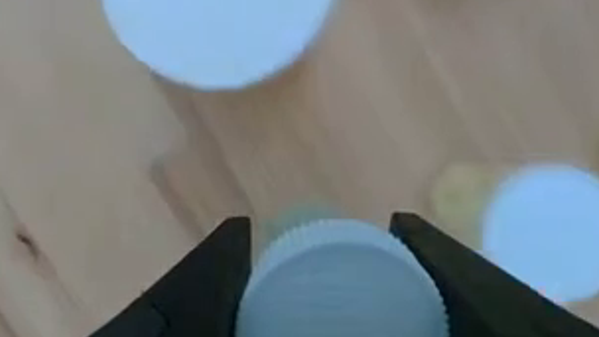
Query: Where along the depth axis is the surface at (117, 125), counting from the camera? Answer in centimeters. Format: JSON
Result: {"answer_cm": 22.8}
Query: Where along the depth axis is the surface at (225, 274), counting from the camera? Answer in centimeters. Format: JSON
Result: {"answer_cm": 8.4}
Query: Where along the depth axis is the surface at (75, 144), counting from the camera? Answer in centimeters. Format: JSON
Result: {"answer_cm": 22.9}
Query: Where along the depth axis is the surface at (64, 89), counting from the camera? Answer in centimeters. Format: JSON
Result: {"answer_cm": 22.8}
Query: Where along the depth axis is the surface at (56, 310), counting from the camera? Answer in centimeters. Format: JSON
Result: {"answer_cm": 23.3}
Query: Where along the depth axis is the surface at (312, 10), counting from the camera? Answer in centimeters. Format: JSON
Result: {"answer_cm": 11.5}
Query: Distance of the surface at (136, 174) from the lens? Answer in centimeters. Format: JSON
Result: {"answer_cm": 22.9}
